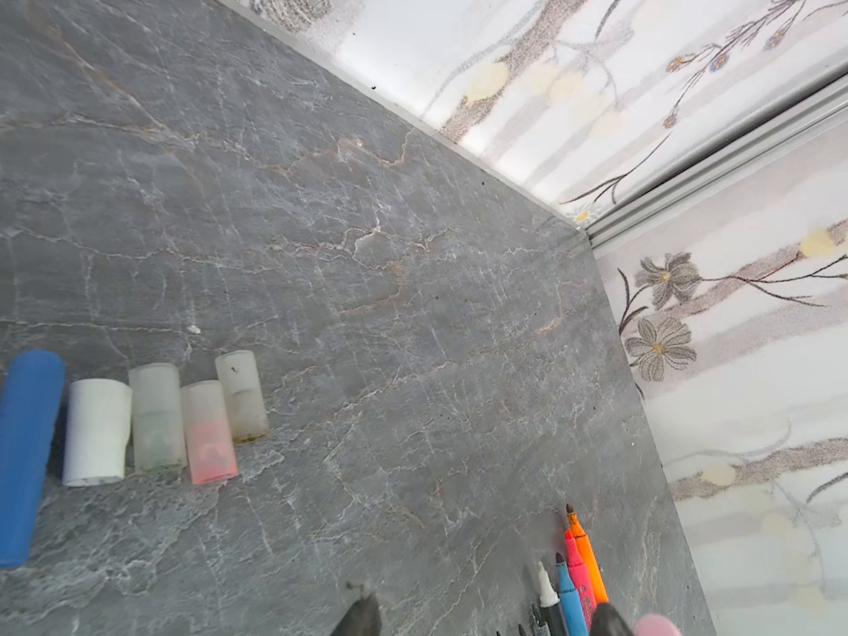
camera to the orange highlighter seen at column 573, row 522 distance pls
Answer in centimeters.
37.1 cm
Compute the real length of the white cap seen at column 96, row 437. Answer in centimeters.
3.2 cm
If you measured straight from the pink pen seen at column 578, row 568 to the orange highlighter seen at column 573, row 522 with a ruler, what would you get in centimeters?
3.4 cm
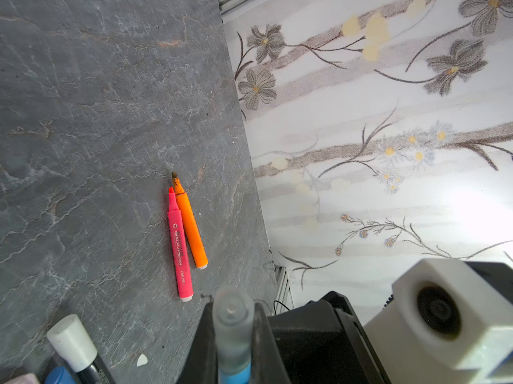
camera to the red marker seen at column 175, row 219 distance pls
Answer in centimeters.
24.3 cm
If you measured straight from the blue marker seen at column 232, row 304 to the red marker seen at column 175, row 219 with a ruler, what would you get in centimeters?
17.9 cm
